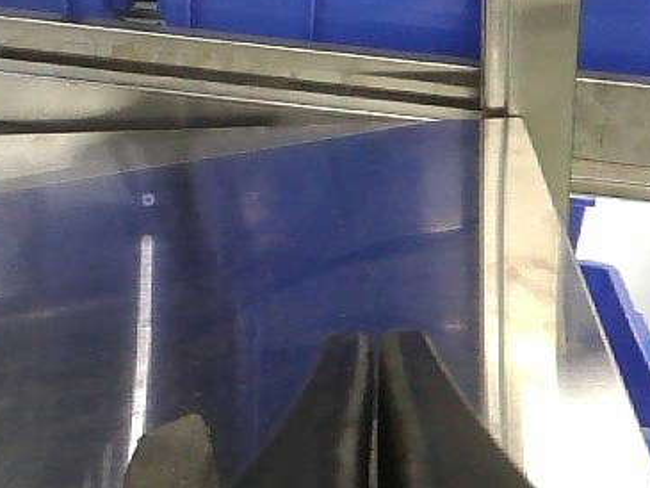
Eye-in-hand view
(1) Could you estimate how far the point at (x=298, y=25) is from the camera? Round it.
Solution: about 70cm
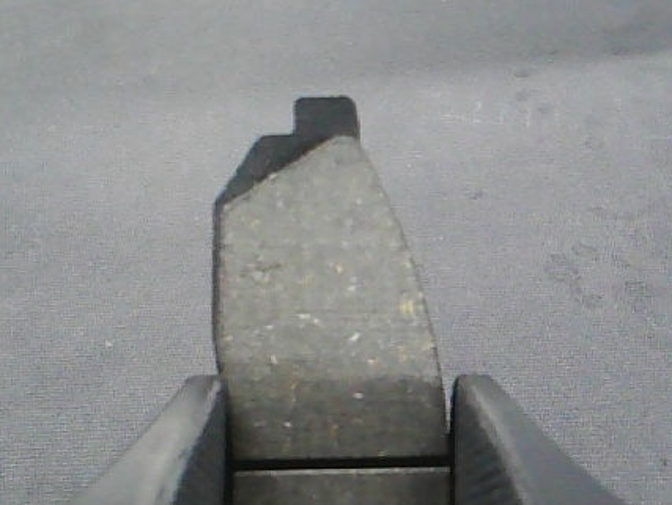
(2) Could you estimate how far the point at (x=387, y=337) is from the camera? Round it.
Solution: about 12cm
